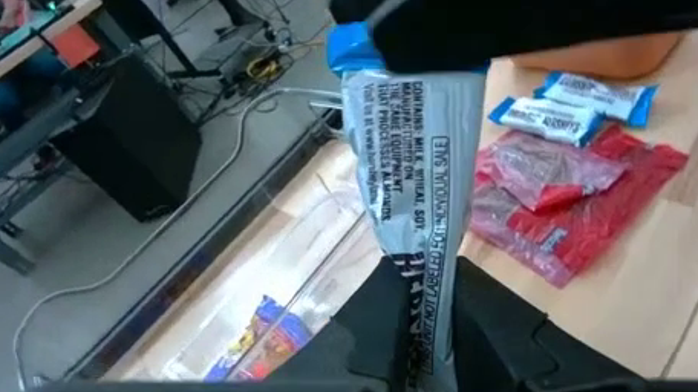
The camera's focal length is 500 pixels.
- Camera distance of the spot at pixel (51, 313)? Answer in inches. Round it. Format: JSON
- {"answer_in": 96}
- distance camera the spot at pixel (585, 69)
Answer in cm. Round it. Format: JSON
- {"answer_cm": 39}
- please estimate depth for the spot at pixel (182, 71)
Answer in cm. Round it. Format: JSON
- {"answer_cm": 354}
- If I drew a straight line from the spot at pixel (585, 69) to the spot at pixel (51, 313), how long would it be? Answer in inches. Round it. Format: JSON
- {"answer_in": 106}
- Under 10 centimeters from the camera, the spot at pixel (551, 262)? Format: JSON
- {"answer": false}
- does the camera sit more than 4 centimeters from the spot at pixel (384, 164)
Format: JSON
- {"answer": true}
